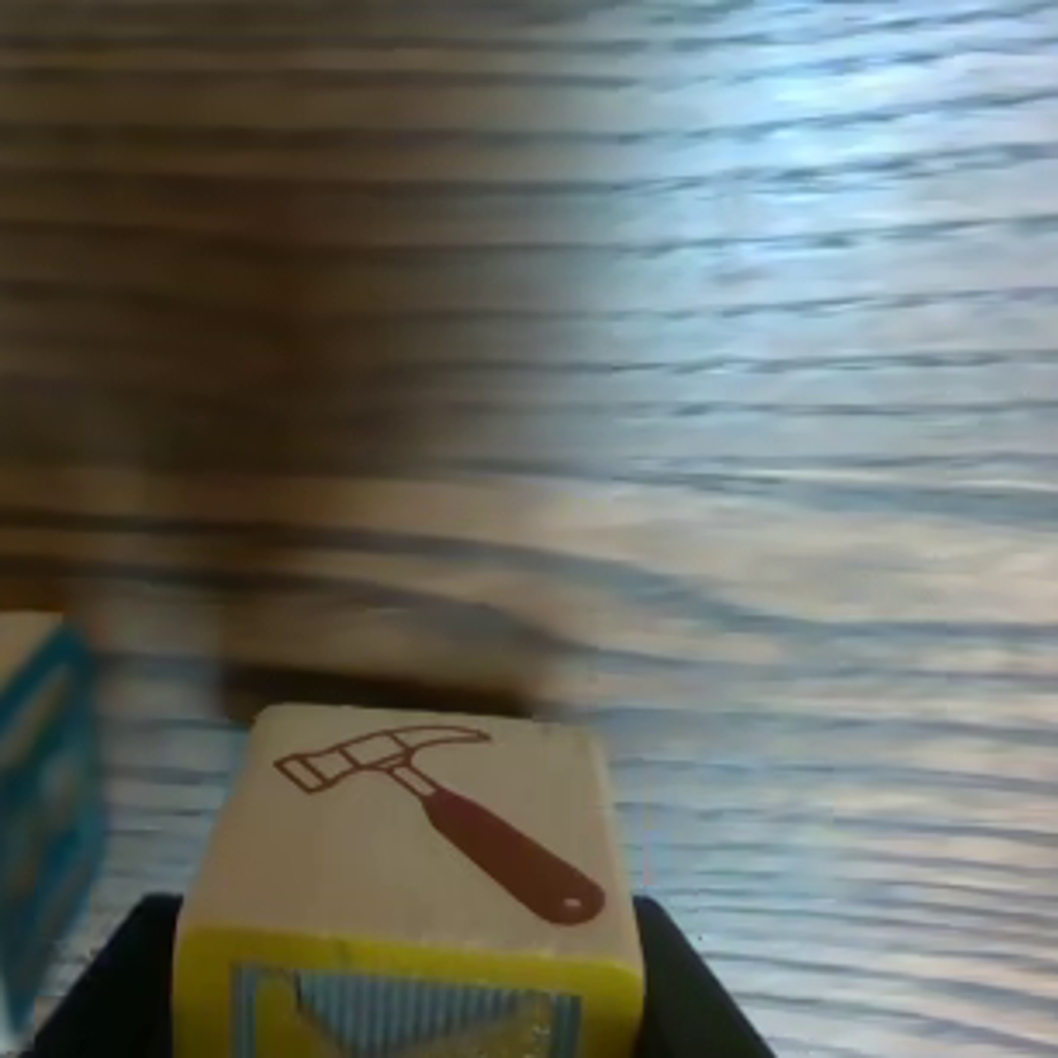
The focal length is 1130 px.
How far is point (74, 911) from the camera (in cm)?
11.0
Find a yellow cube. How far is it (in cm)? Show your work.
Pixel: (409, 952)
Edge pixels: (178, 947), (637, 947)
Span in pixels = 637 − 178 = 459 px
Real span ≈ 3.1 cm
Distance = focal length × real span / span in pixels = 1130 × 3.1 / 459 = 7.6 cm
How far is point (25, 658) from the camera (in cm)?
10.4
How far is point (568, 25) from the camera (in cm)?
9.2
